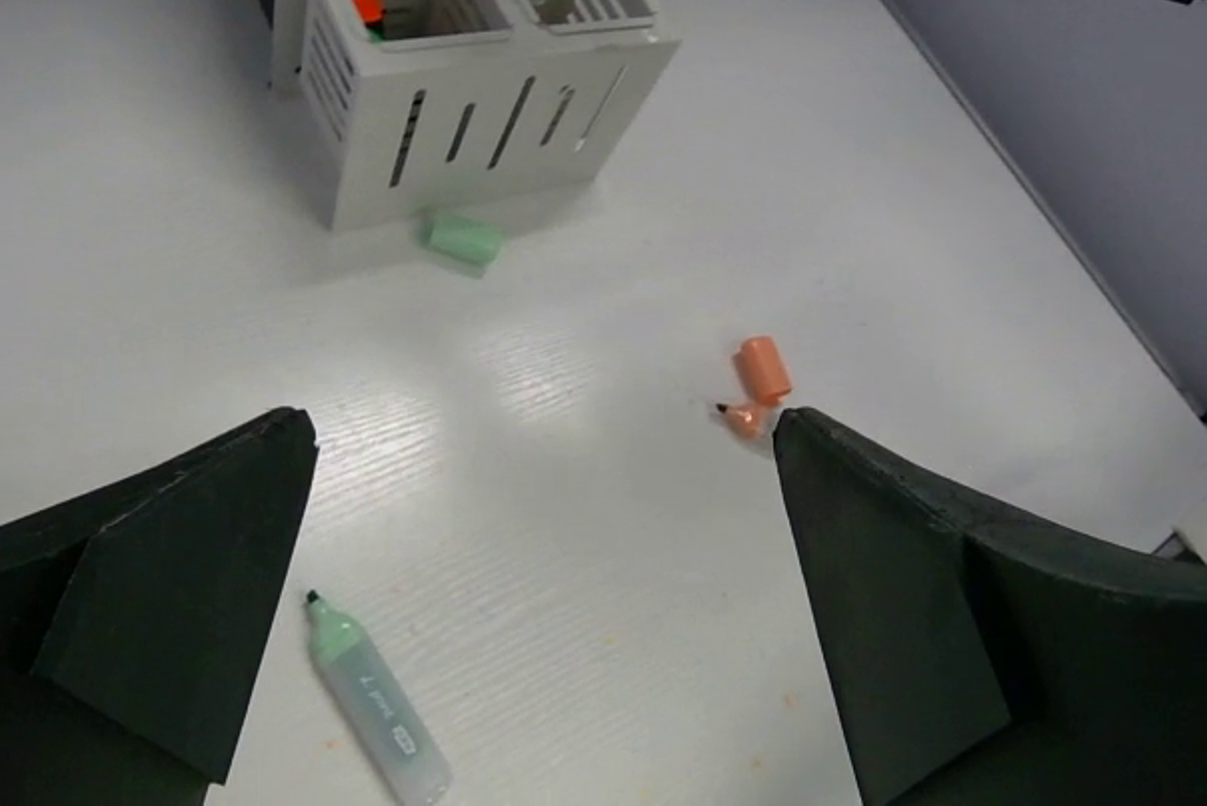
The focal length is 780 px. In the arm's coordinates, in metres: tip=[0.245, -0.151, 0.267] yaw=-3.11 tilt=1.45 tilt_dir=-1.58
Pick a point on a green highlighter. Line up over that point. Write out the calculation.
Green highlighter: pixel (356, 675)
Spot straight below the gripper: (372, 649)
Error right in the picture ≈ -0.006 m
Error up in the picture ≈ -0.011 m
Picture right, in the arm's axes = (cos(yaw), sin(yaw)) = (cos(-3.11), sin(-3.11)) = (-1.000, -0.032)
Picture up, in the arm's axes = (-sin(yaw), cos(yaw)) = (0.032, -1.000)
Move = error right × picture right + error up × picture up = -0.006 × (-1.000, -0.032) + (-0.011) × (0.032, -1.000) = (0.006, 0.011) m
Target = tip + move = (0.245, -0.151) + (0.006, 0.011) = (0.251, -0.140) m
Distance to move = √(0.006² + 0.011²) = 0.013 m
Lined up already (within 0.02 m)? 0.013 < 0.02, so yes
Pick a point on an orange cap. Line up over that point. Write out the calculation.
Orange cap: pixel (760, 365)
Spot straight below the gripper: (372, 649)
Error right in the picture ≈ 0.217 m
Error up in the picture ≈ 0.181 m
Picture right, in the arm's axes = (cos(yaw), sin(yaw)) = (cos(-3.11), sin(-3.11)) = (-1.000, -0.032)
Picture up, in the arm's axes = (-sin(yaw), cos(yaw)) = (0.032, -1.000)
Move = error right × picture right + error up × picture up = 0.217 × (-1.000, -0.032) + 0.181 × (0.032, -1.000) = (-0.211, -0.188) m
Target = tip + move = (0.245, -0.151) + (-0.211, -0.188) = (0.034, -0.339) m
Distance to move = √((-0.211)² + (-0.188)²) = 0.283 m
Lined up already (within 0.02 m)? 0.283 ≥ 0.02, so no
